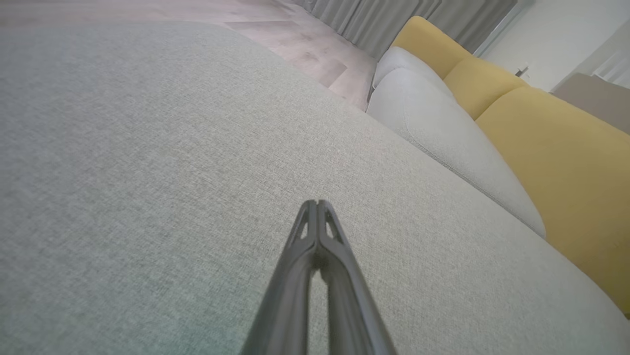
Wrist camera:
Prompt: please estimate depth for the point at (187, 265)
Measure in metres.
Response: Depth: 0.127 m.

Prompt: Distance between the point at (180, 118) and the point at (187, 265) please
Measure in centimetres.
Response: Estimated: 11.7 cm.

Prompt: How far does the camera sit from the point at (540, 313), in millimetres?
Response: Roughly 242 mm.

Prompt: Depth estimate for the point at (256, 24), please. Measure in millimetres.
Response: Looks like 1678 mm.

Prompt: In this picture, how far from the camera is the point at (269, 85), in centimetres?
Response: It's about 28.7 cm away.

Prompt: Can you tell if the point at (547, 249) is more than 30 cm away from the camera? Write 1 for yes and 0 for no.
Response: 1

